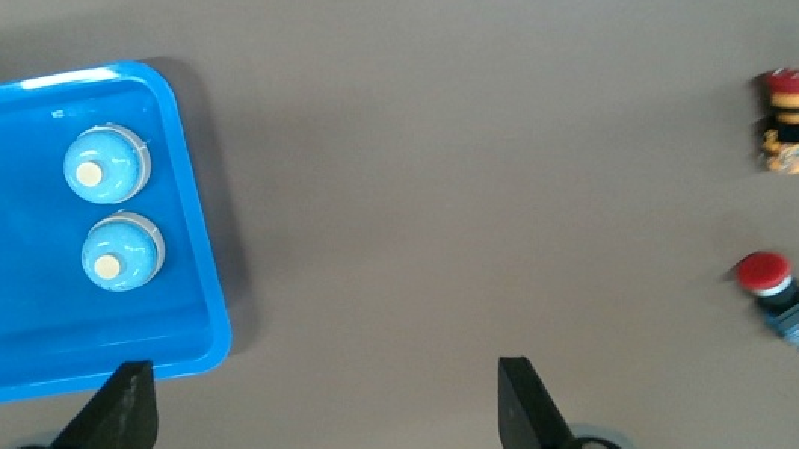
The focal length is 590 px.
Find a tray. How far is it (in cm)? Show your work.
Pixel: (198, 247)
Opposite edges: (13, 81), (58, 393)
Size in pixels = √((58 − 13)² + (393 − 81)²) = 315 px
Real size ≈ 26.6 cm
Depth = focal length × real size / size in pixels = 590 × 26.6 / 315 = 49.8 cm
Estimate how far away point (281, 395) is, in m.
0.53
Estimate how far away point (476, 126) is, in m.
0.47
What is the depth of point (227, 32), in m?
0.46
